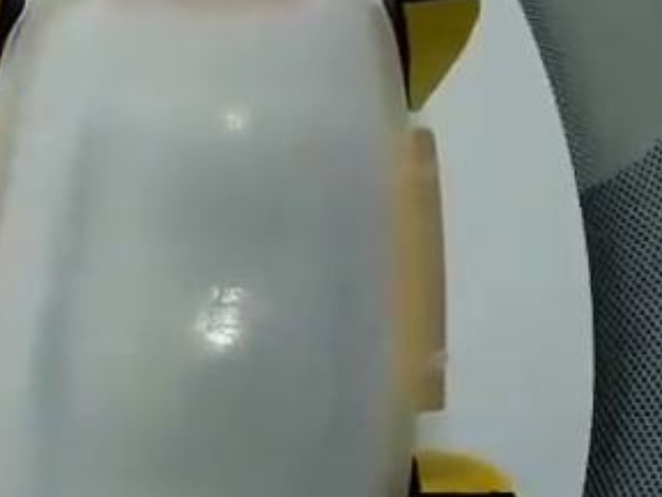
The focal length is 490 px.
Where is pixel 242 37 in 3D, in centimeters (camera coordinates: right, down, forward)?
(-2.9, -7.8, 16.8)

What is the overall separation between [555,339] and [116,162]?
0.603 ft

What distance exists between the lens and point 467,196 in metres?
0.195

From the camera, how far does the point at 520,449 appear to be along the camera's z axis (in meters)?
0.172

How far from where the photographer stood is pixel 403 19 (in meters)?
0.111

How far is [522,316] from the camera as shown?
0.186m

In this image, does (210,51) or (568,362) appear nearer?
(210,51)

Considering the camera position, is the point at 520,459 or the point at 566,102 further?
the point at 566,102

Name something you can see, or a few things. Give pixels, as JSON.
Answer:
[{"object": "container", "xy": [173, 323]}]

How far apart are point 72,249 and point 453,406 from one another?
5.76 inches

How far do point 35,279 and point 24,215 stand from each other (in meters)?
0.023

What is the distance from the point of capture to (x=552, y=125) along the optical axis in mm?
214

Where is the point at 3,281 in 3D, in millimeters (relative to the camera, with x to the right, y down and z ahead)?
(-105, 12, 132)

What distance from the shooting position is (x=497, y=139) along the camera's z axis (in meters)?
0.206

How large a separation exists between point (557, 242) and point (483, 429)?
3.23 inches

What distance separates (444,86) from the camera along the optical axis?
0.684 ft

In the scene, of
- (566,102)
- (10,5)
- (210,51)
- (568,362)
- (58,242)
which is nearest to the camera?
(10,5)

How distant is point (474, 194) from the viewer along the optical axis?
0.196 meters
